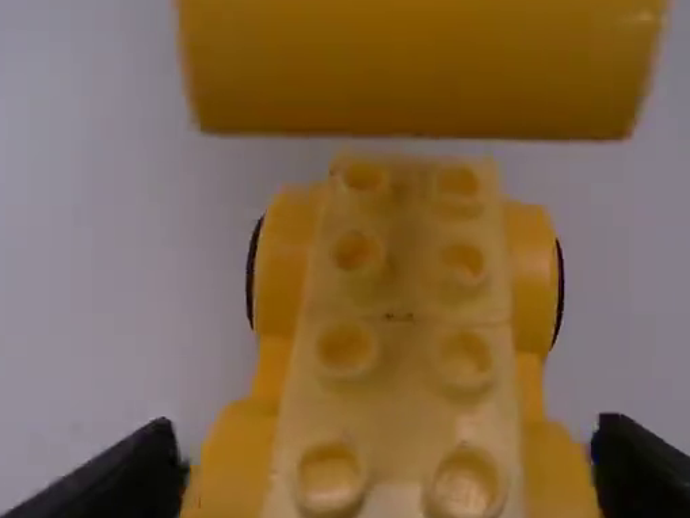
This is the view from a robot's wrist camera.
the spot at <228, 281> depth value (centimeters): 13.5
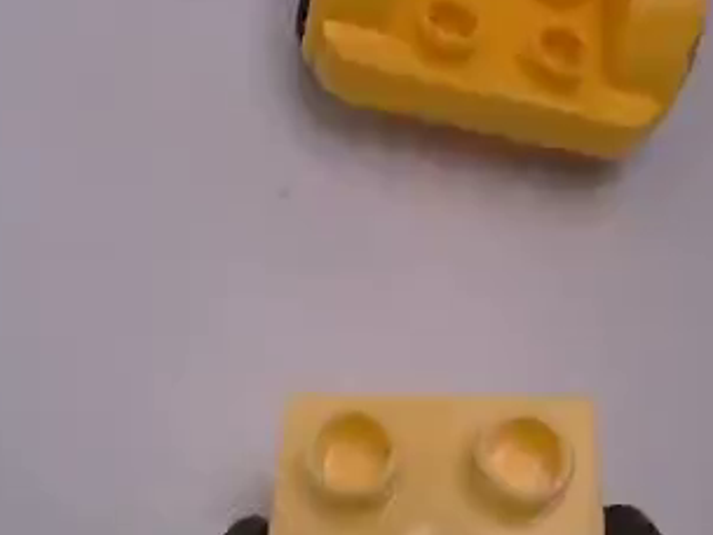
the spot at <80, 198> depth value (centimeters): 13.5
